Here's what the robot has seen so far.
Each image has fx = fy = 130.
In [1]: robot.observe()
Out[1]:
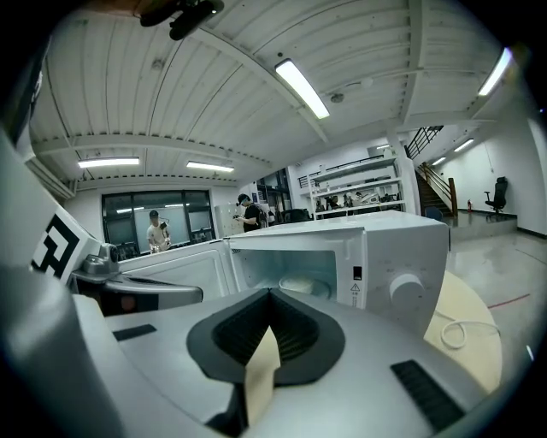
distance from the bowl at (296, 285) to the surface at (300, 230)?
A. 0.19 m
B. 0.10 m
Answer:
A
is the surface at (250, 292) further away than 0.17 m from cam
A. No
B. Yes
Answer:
A
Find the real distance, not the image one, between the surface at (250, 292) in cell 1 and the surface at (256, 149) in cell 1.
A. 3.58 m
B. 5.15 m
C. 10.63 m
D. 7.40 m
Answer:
A
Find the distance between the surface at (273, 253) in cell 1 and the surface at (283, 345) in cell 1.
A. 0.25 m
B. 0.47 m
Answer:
B
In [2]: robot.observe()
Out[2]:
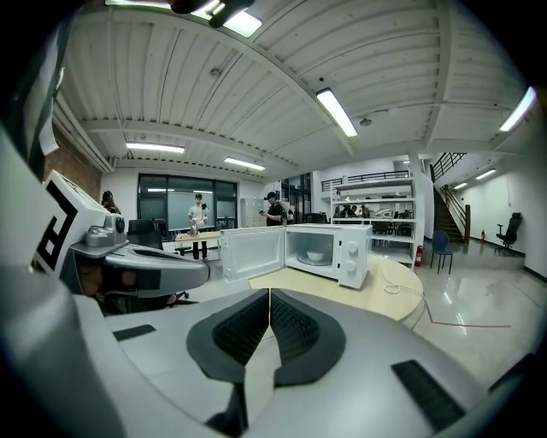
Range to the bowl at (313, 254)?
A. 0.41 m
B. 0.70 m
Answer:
B
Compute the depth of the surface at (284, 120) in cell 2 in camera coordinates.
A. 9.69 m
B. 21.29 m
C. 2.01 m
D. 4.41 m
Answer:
C
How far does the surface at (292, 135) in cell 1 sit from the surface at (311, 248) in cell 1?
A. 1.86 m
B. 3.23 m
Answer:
B
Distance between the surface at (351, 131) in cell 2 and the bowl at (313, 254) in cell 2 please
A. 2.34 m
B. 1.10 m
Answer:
A
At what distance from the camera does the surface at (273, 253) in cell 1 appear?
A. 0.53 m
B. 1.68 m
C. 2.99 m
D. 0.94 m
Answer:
A
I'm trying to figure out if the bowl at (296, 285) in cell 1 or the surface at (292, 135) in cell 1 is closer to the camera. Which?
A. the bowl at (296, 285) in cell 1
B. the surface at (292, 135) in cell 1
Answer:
A
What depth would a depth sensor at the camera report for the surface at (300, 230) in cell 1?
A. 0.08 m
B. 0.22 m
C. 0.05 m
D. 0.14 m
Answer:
B
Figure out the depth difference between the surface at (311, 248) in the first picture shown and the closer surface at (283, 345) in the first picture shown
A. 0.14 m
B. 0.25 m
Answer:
A
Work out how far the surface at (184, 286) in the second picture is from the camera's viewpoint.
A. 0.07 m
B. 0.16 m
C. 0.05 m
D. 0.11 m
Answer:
D
